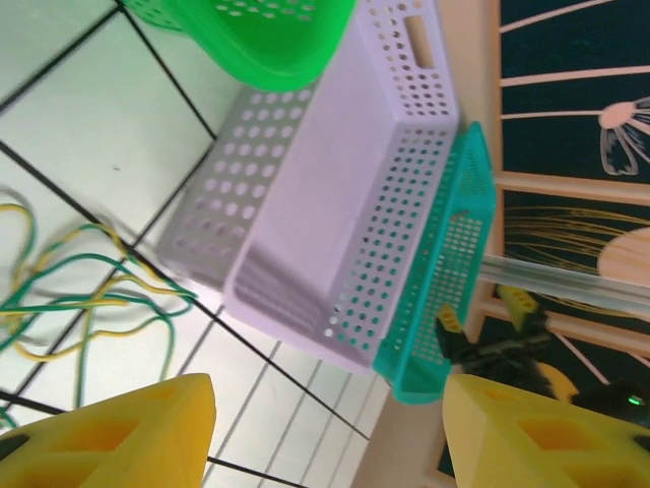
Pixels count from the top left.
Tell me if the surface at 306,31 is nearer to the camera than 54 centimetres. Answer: Yes
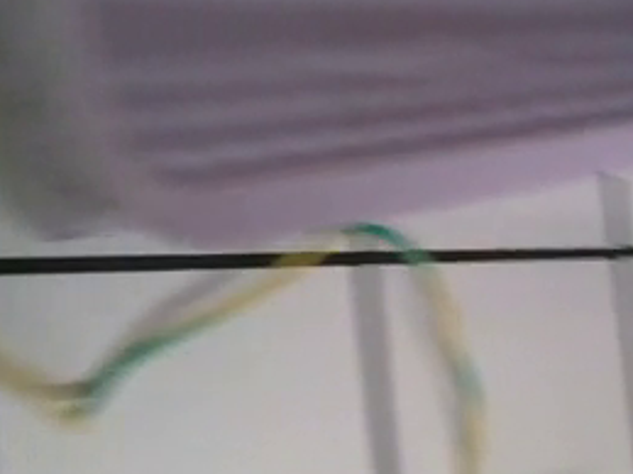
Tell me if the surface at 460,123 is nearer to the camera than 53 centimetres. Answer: Yes
